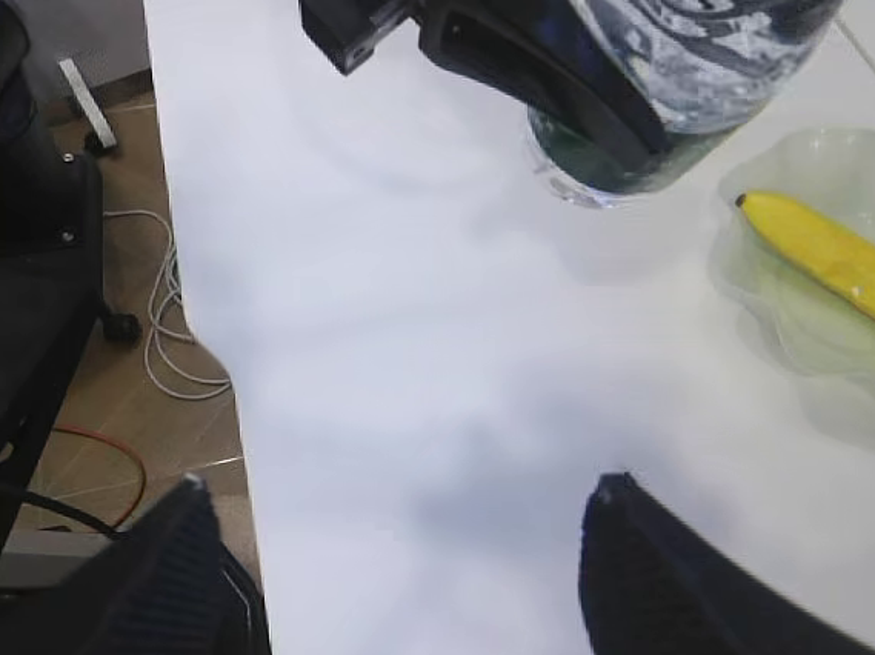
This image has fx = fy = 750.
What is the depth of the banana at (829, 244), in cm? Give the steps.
Physical size ≈ 4.0 cm
Edges: (809, 275), (842, 225)
Size in pixels = √((842 - 809)² + (275 - 225)²) = 60 px
Depth = focal length · physical size / size in pixels = 750 · 4.0 / 60 = 50.0 cm
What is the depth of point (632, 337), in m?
0.523
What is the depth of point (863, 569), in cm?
45.0
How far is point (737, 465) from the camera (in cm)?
47.9
